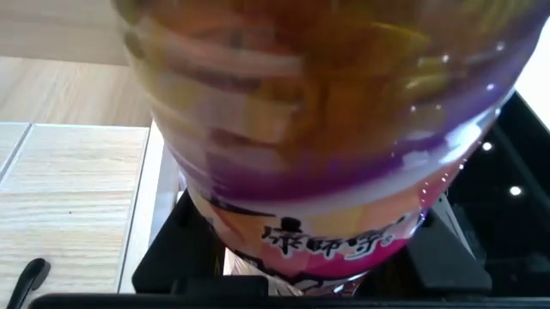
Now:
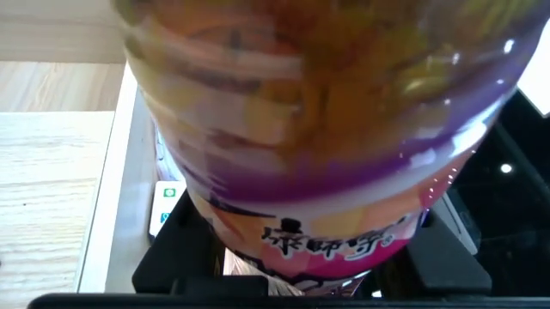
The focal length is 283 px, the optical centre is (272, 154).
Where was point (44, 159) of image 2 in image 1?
[86, 170]
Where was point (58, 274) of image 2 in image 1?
[100, 279]
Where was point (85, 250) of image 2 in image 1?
[123, 258]
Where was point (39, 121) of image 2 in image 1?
[82, 134]
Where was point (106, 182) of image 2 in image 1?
[142, 195]
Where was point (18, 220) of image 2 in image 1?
[65, 226]
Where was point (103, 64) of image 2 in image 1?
[123, 67]
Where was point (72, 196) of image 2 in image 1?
[111, 207]
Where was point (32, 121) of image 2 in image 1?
[75, 133]
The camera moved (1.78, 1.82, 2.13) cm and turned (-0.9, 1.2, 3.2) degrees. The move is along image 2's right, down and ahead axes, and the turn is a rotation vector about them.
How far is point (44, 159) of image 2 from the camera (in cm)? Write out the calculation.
In image 1: (86, 170)
Lens distortion: small
Without the rotation = (86, 170) rotated by (0.9, -1.2, -3.2) degrees = (79, 176)
Parallax in x = 79 - 44 = 35 px
Pixels from centre = 79 - 272 = -193 px
Depth = (focal length × move right - pixels from centre × move ahead) / parallax = (283 × 1.78 - (-193) × 2.13) / 35 = (503.74 - (-411.09)) / 35 = 914.83 / 35 = 26.1 cm
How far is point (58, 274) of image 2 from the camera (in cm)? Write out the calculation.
In image 1: (100, 279)
Lens distortion: small
Without the rotation = (100, 279) rotated by (0.9, -1.2, -3.2) degrees = (100, 285)
Parallax in x = 100 - 58 = 42 px
Pixels from centre = 100 - 272 = -172 px
Depth = (focal length × move right - pixels from centre × move ahead) / parallax = (283 × 1.78 - (-172) × 2.13) / 42 = (503.74 - (-366.36)) / 42 = 870.1 / 42 = 20.7 cm
